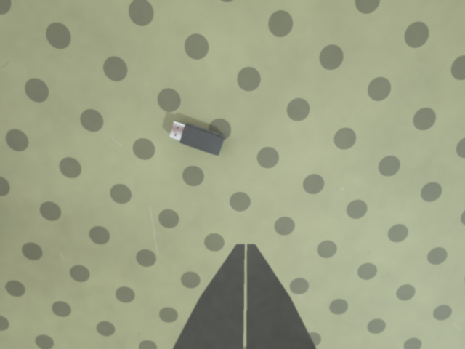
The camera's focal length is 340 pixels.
How far ahead, along the approach direction, is the plug from the gripper fingers? Answer in a sentence. Looking down the gripper's axis, the fingertips are behind the plug by 5.5 in.
what move, relative to the hand itself, reaches the point at (x=453, y=36)
Answer in a sentence. Along the gripper's own axes, the point at (x=453, y=36) is offset from the fingertips by 6.3 in to the right, 3.8 in up and 6.0 in forward.
Is the gripper going to be short of the point at (x=235, y=163) even after moving 10 in in the direction it points? True or false? false
